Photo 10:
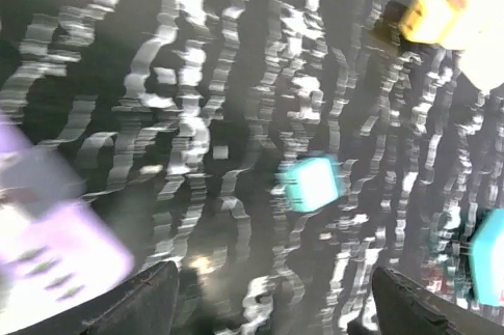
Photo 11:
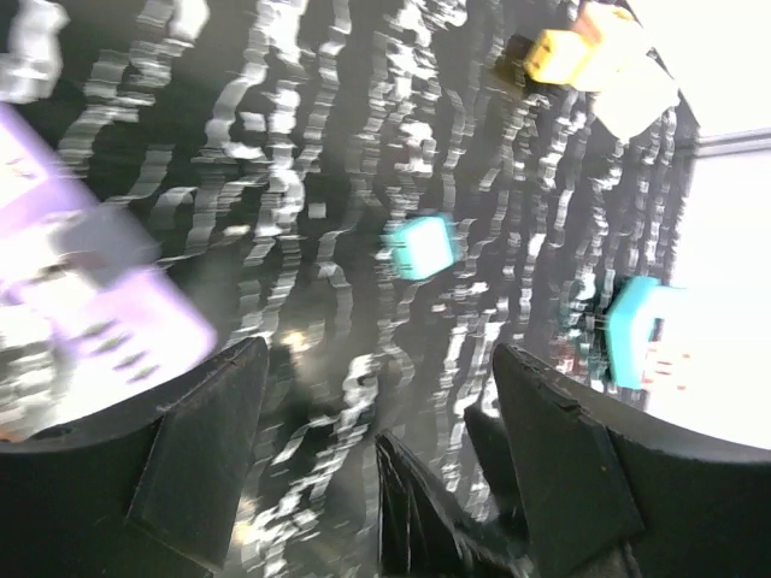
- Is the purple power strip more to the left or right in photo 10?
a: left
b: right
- a
